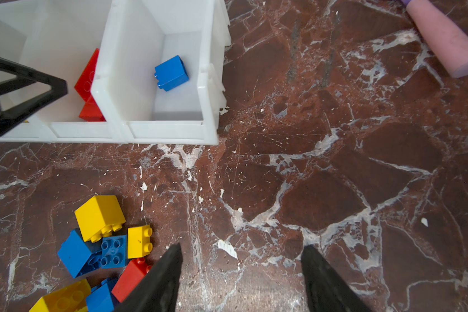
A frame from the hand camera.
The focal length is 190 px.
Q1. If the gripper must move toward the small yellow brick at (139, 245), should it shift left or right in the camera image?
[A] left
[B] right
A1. [A] left

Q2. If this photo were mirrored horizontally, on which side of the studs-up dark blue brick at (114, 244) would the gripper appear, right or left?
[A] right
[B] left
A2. [B] left

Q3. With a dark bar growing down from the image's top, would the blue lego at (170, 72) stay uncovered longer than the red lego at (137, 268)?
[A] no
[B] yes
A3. [A] no

